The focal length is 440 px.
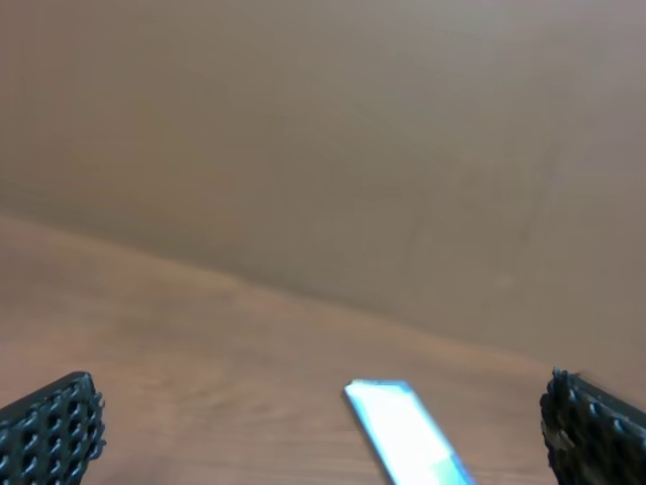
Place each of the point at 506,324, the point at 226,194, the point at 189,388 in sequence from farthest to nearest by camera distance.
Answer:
the point at 506,324 > the point at 226,194 > the point at 189,388

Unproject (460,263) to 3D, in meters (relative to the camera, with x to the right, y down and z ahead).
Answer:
(0.201, 0.031, 0.647)

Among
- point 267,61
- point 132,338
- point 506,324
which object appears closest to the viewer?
point 132,338

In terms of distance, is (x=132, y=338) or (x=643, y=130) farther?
(x=643, y=130)

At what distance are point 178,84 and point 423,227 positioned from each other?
0.388 m

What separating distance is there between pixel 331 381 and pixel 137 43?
1.610ft

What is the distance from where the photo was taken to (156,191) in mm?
619

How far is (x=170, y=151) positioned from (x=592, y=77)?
566mm

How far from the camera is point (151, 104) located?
1.918 feet

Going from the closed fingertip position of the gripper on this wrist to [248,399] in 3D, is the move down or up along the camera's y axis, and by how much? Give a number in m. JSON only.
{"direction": "down", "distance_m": 0.114}

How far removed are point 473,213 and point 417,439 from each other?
1.090ft

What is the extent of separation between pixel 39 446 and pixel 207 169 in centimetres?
56.5

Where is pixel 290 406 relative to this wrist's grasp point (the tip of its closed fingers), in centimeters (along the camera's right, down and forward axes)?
(-2.8, 12.2, 32.1)

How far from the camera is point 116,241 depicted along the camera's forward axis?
0.637 metres

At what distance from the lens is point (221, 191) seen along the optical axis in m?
0.617

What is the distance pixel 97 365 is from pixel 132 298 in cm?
12.7

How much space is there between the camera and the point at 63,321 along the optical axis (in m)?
0.433

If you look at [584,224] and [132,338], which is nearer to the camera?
[132,338]

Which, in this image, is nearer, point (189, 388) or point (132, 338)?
point (189, 388)

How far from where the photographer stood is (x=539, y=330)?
68.6 cm

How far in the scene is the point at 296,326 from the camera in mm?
562

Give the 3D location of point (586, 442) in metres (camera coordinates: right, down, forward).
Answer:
(0.049, 0.037, 0.082)

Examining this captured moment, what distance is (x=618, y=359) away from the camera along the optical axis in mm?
704

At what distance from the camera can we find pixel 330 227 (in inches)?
24.84

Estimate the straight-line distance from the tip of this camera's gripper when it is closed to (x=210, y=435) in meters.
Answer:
0.301

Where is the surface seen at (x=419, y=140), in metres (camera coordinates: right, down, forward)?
(0.128, -0.136, 0.591)

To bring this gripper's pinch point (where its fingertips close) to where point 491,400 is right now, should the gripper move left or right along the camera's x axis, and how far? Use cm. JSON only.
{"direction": "right", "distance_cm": 20.8}
